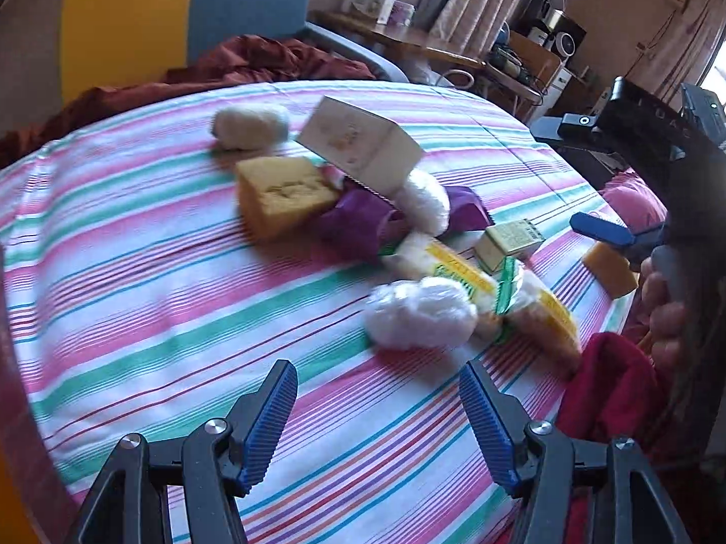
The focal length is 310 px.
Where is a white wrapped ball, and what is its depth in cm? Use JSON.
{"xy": [418, 313], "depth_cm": 17.4}
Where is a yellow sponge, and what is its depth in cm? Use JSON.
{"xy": [279, 196], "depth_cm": 19.6}
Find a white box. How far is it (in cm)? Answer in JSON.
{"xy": [360, 146], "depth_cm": 21.0}
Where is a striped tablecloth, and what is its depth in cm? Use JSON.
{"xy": [132, 292], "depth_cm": 15.2}
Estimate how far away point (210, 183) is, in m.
0.226
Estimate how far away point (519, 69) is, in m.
1.294
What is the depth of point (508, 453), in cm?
6.6
